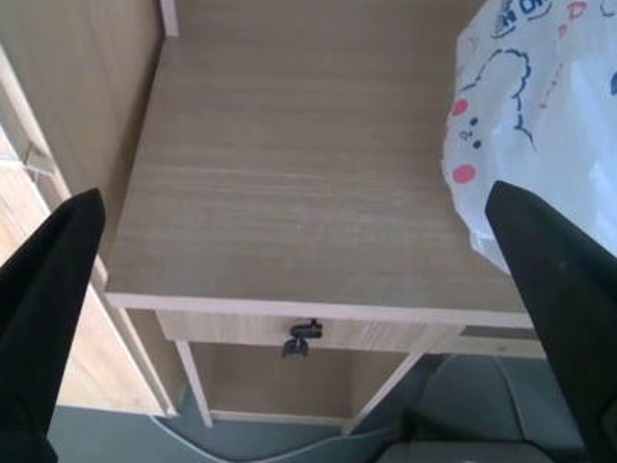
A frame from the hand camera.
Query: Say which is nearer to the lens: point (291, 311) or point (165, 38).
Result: Point (291, 311).
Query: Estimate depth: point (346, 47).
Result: Roughly 588 mm.
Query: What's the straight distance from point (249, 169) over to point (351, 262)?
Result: Roughly 130 mm.
